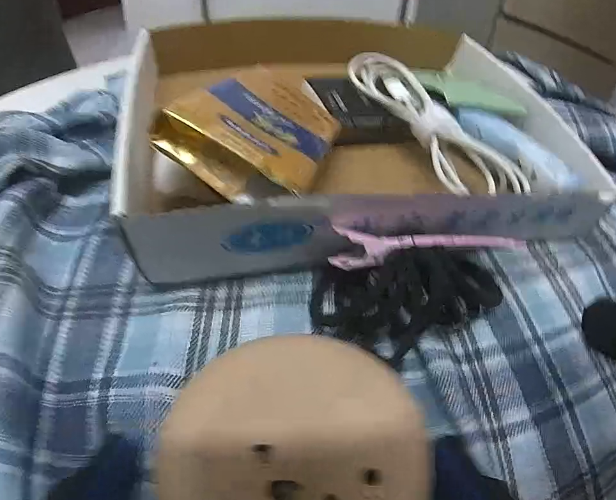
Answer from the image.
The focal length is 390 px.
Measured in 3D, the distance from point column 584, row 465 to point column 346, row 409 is 108 mm.
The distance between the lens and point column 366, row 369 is 112 mm.
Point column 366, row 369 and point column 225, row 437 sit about 46 mm from each other.
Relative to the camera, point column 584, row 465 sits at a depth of 110 mm.
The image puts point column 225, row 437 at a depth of 96 mm.
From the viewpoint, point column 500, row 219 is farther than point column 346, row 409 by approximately 52 mm.
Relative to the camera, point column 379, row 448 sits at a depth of 98 mm.
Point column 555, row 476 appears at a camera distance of 107 mm.
